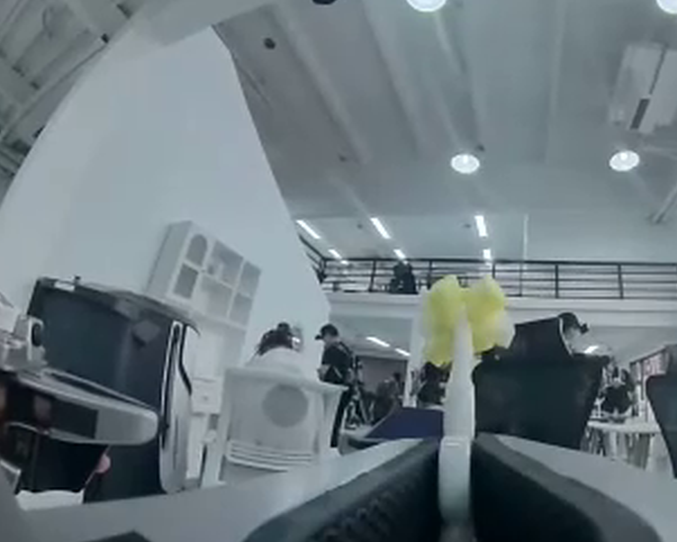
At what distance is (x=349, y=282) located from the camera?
23.404 ft

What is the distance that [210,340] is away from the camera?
3.085 metres

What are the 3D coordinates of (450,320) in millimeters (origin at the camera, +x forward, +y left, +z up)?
(167, -56, -26)

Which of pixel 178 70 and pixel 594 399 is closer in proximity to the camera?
pixel 594 399

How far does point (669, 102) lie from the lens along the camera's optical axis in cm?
278.6

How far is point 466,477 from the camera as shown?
0.086m

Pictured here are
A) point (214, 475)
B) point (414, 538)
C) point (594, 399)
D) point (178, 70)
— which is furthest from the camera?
point (178, 70)

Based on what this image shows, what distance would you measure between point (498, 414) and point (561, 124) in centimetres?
484.7

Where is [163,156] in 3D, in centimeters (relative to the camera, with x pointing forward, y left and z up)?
(272.0, 142.6, 87.7)

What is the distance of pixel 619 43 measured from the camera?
263.8cm

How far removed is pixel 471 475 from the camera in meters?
0.086

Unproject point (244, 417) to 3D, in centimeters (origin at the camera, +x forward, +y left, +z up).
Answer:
(131.5, 38.3, -54.9)

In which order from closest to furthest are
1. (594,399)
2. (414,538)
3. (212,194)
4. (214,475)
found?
(414,538) < (594,399) < (214,475) < (212,194)

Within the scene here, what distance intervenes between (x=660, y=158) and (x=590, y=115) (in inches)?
58.77

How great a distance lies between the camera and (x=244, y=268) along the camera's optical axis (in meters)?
3.402

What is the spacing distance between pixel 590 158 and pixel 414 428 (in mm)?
5223

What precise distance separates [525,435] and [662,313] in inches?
207.58

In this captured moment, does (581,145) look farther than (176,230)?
Yes

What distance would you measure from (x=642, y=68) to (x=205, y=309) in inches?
216.98

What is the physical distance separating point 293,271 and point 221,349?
56.66 inches

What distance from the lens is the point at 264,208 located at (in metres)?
3.883

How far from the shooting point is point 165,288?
8.779 ft

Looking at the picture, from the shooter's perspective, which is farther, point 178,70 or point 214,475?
point 178,70
